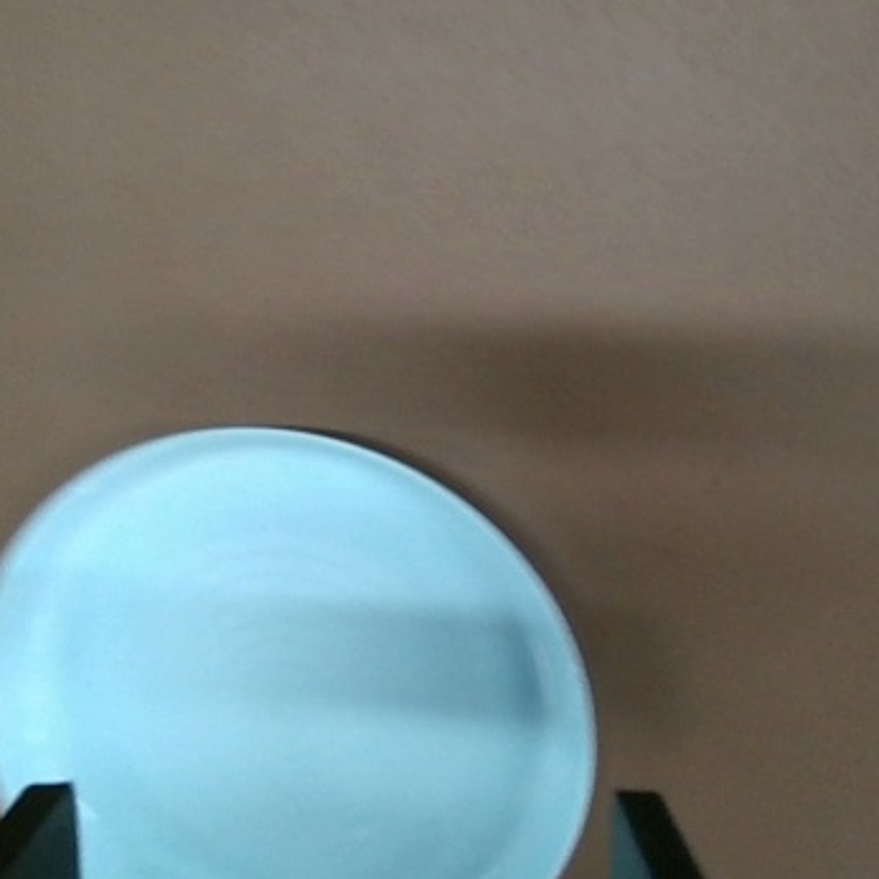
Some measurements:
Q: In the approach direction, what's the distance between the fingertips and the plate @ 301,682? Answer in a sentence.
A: The remaining forward travel before the fingers are even with the plate @ 301,682 is 12.6 centimeters.
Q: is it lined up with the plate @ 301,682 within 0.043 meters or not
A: Yep.
